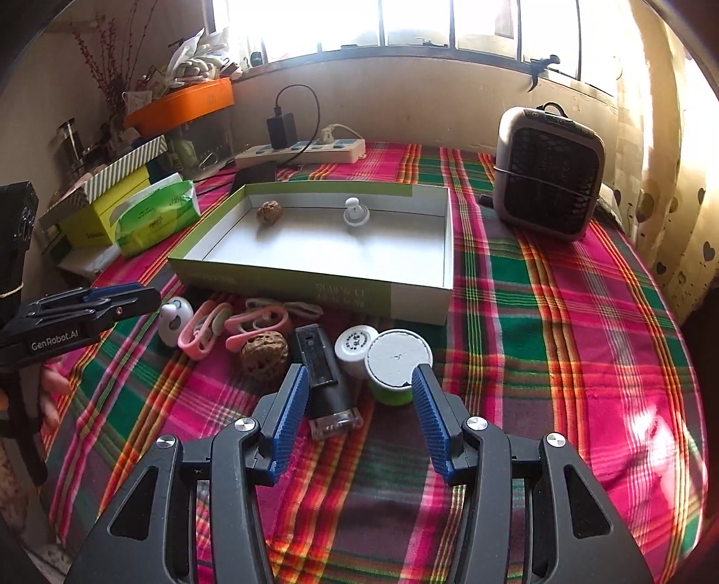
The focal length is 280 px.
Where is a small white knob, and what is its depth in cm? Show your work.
Location: (356, 214)
Opposite edges: (356, 197), (356, 227)
Apparent span = 227 - 197 = 30 px
Physical span ≈ 2.9 cm
Depth = focal length · physical span / apparent span = 280 · 2.9 / 30 = 27.1 cm
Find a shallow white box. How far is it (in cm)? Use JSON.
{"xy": [315, 292], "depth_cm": 18.7}
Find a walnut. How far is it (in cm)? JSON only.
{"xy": [268, 210], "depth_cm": 27.2}
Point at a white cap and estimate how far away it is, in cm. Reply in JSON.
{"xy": [355, 344], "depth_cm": 15.5}
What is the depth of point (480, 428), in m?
0.073
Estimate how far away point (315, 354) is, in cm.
15.1
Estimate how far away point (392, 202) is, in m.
0.275
